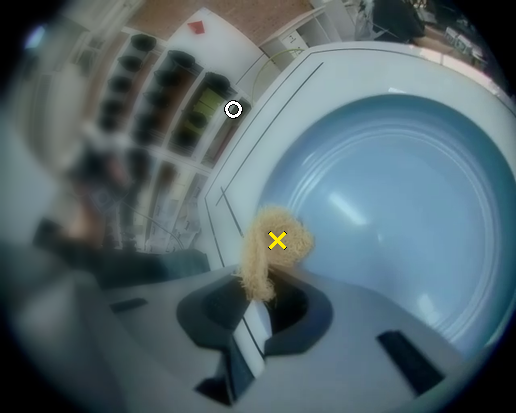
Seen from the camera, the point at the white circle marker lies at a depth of 146.7 centimetres.
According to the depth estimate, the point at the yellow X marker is 10.4 centimetres from the camera.
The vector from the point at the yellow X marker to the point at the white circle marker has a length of 198.3 centimetres.
